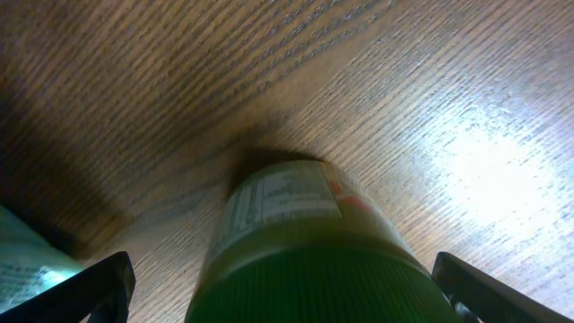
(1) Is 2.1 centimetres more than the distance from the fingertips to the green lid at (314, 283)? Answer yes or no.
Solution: No.
